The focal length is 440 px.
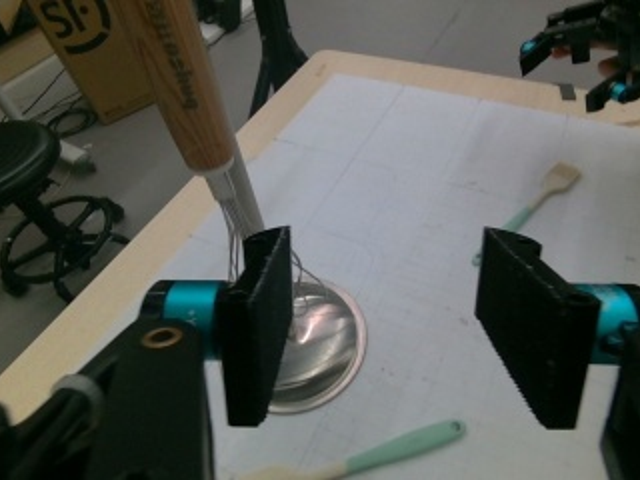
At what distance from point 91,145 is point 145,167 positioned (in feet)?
1.050

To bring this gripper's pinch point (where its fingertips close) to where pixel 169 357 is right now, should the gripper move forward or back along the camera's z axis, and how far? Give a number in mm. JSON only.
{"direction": "back", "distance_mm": 47}

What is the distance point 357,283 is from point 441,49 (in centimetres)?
179.7

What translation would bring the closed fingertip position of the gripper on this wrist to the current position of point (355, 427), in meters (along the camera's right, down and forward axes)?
(0.015, 0.156, 0.264)

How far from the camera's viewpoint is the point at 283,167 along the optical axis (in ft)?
1.993

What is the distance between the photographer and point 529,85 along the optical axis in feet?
2.246

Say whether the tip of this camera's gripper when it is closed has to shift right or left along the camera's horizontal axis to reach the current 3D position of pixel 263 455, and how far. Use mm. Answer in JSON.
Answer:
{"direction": "left", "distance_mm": 64}

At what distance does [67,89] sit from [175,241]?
6.530 ft

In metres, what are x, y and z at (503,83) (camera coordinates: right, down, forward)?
(0.300, -0.257, 0.693)

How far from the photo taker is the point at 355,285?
47.0cm

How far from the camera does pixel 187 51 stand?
0.487 feet

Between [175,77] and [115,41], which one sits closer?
[175,77]

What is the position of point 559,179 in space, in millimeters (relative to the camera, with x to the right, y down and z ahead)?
(295, -75, 517)

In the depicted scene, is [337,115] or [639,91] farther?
[337,115]

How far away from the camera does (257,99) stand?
5.062ft

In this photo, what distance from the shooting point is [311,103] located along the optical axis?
694mm

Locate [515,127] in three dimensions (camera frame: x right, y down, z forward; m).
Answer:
(0.276, -0.160, 0.599)

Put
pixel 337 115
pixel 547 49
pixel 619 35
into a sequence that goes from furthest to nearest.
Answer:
1. pixel 337 115
2. pixel 547 49
3. pixel 619 35

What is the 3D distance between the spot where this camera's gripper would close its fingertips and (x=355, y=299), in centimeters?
35.1

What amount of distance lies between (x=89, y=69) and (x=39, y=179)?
2.872 feet

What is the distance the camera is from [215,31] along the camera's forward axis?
224.9cm

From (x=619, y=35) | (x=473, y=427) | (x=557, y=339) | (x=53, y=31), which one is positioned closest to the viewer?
(x=557, y=339)

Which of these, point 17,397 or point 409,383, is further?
point 17,397

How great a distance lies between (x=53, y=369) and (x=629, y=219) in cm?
64.7

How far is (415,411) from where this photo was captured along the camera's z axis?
1.240ft

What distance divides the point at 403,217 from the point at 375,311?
13.3 cm

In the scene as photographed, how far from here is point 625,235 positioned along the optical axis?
1.512 feet
